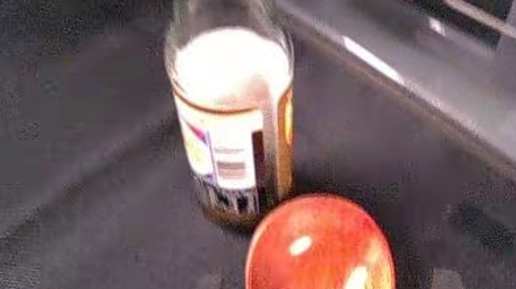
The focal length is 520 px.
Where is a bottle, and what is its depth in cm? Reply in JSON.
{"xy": [228, 46], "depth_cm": 17.5}
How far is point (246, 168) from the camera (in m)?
0.211
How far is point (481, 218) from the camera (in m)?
0.257
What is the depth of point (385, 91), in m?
0.316
